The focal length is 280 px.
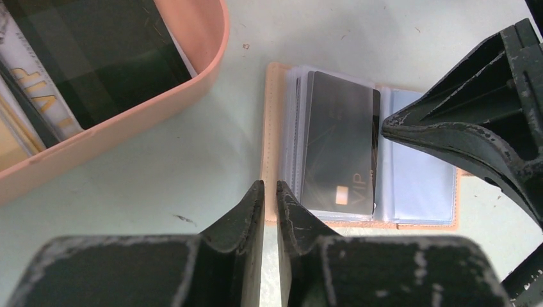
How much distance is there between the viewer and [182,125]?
0.17m

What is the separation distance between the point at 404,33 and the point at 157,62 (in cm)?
18.8

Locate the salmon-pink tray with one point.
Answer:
(147, 118)

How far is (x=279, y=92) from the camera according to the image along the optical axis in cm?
17.9

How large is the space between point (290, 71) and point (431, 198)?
13.6 centimetres

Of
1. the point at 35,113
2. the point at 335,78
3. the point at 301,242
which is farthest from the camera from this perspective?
the point at 335,78

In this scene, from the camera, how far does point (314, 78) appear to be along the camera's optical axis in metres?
0.17

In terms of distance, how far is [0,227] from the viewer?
0.450 feet

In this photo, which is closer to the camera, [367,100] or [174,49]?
[174,49]

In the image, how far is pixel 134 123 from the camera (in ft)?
0.43

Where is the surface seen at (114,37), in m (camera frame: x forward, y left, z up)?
(0.147, 0.085, 0.063)

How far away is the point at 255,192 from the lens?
0.12 m

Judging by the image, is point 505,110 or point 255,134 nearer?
point 505,110

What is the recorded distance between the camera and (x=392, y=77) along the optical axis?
0.21 meters

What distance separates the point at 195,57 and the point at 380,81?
0.13 meters

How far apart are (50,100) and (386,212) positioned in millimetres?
209

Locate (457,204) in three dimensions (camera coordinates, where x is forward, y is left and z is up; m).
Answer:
(0.213, -0.144, -0.039)

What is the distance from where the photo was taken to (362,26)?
208 millimetres
